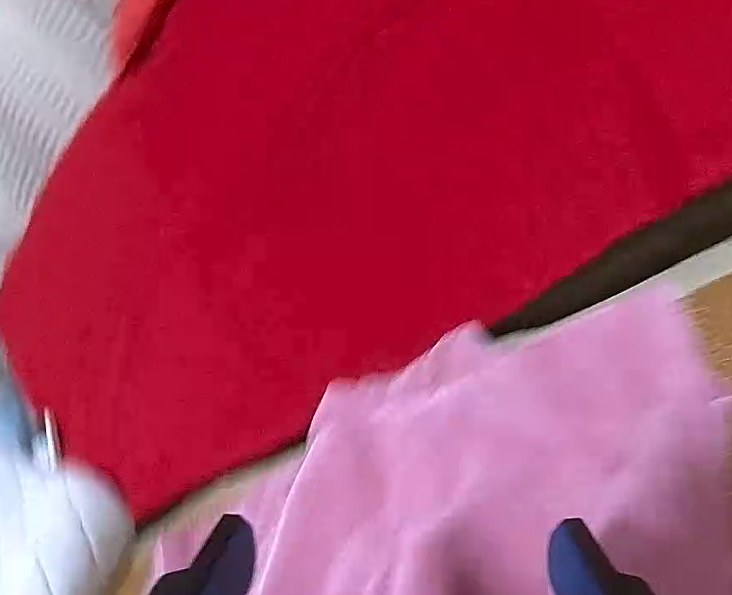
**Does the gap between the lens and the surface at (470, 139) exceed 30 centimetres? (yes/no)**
Yes.

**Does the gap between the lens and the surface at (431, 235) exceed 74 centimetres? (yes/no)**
No.

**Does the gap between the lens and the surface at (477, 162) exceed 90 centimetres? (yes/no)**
No.

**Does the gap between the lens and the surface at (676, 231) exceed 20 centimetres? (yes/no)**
Yes.

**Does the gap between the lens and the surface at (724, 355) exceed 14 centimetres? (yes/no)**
Yes.

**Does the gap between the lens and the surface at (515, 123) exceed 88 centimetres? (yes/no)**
No.

